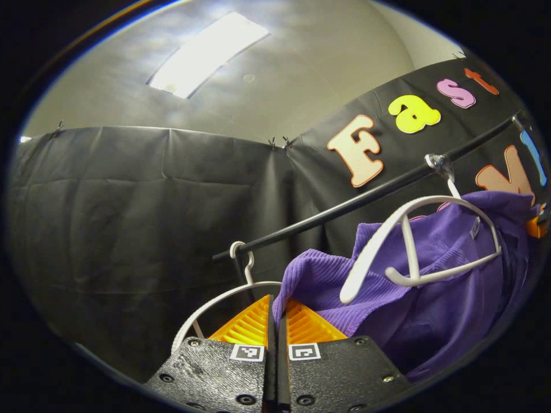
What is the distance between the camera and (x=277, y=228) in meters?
0.74

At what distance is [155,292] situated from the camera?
34.5cm

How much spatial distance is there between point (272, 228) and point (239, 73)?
1920 millimetres

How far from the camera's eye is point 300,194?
0.94 meters

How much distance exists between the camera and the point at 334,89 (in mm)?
1323

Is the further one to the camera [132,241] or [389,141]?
[389,141]

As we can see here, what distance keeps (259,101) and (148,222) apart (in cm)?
179.6

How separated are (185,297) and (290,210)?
60.6cm

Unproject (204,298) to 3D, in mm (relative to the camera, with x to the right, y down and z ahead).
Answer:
(-197, 288, 421)

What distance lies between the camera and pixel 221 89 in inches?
60.93

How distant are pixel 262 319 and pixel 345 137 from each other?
2.949 ft

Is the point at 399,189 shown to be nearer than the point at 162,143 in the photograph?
Yes

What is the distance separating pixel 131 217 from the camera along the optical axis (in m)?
0.40

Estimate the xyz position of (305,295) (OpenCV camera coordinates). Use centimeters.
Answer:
(2.4, 8.1, 13.1)

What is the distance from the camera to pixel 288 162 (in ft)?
3.47

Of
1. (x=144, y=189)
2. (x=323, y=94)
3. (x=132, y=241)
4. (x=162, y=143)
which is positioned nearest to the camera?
(x=132, y=241)

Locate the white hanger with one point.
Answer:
(416, 252)

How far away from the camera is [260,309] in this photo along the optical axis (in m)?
0.11
